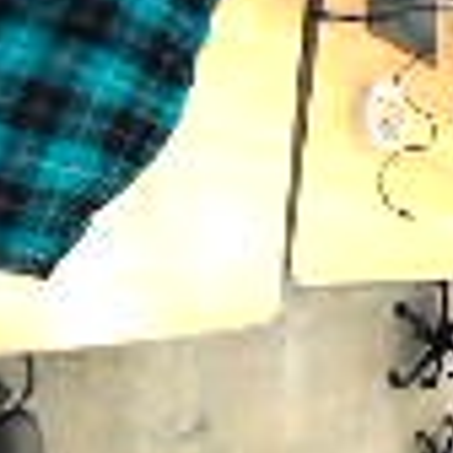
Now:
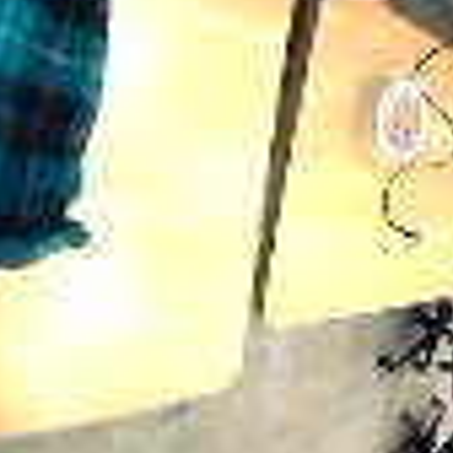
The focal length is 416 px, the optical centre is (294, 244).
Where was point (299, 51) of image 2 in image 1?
[305, 64]
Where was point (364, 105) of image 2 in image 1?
[356, 105]
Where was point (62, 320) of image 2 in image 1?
[152, 240]
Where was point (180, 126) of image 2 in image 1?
[234, 105]
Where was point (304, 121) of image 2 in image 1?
[313, 117]
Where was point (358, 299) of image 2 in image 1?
[368, 269]
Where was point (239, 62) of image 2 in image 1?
[270, 63]
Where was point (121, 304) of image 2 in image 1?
[194, 232]
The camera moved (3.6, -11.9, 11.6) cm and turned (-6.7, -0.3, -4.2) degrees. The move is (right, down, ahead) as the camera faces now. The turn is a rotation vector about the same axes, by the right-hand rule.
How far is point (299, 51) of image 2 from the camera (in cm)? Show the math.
Match in image 1: (305, 64)
Lens distortion: too large to triangulate
Depth: about 44.5 cm
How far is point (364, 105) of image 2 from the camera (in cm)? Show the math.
Match in image 1: (356, 105)
Lens distortion: too large to triangulate
Depth: about 52.0 cm
